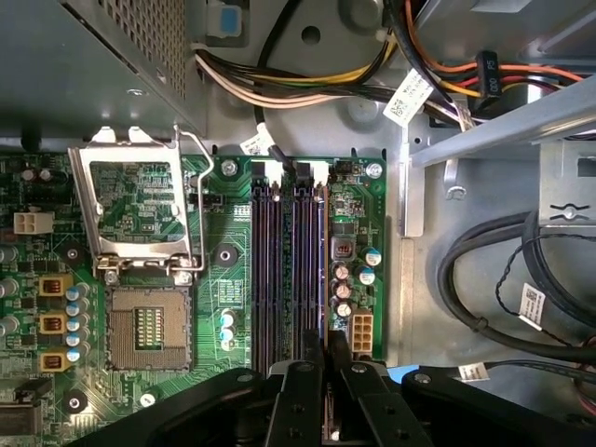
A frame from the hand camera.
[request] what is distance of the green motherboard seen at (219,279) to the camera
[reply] 183 mm
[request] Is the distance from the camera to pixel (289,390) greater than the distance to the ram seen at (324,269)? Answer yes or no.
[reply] no
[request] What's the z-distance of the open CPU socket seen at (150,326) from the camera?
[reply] 182 mm
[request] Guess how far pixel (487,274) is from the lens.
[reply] 206 mm
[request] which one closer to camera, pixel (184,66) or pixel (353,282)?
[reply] pixel (184,66)
